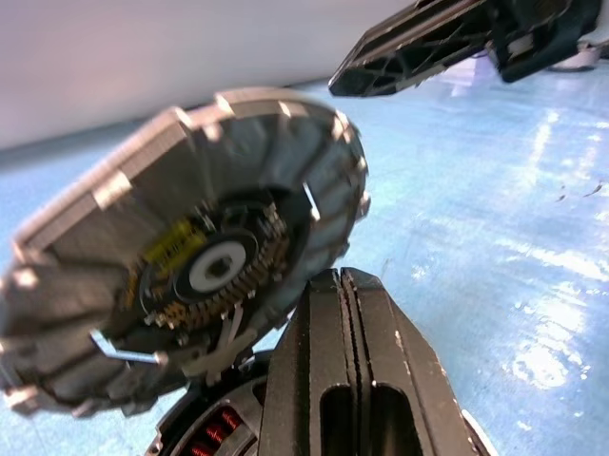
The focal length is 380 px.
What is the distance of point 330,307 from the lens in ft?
0.25

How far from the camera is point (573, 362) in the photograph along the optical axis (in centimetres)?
15.7

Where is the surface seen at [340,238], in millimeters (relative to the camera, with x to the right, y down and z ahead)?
(10, 2, 107)

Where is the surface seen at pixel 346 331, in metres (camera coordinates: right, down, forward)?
(0.008, 0.019, 0.072)

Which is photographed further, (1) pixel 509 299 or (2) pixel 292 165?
(1) pixel 509 299

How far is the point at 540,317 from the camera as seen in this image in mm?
178

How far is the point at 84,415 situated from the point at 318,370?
56 mm

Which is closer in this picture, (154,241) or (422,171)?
(154,241)

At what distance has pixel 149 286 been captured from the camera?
0.265ft

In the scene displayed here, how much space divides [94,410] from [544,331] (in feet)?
0.59

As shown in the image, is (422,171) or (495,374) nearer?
(495,374)

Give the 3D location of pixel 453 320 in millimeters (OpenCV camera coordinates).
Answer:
(71, 43, 179)

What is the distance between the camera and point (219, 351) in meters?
0.11

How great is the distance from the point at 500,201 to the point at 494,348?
5.69 inches

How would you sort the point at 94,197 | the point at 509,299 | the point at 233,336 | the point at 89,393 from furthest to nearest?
the point at 509,299
the point at 233,336
the point at 89,393
the point at 94,197

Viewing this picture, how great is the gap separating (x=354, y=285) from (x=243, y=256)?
0.03m

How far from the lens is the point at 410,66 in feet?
0.51

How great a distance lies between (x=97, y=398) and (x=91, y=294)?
0.03 meters

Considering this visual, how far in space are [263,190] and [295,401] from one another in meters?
0.04

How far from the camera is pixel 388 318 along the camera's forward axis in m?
0.07

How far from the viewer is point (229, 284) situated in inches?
3.87

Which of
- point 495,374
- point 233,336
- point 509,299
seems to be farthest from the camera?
point 509,299

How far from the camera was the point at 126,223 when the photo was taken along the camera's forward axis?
0.215 ft
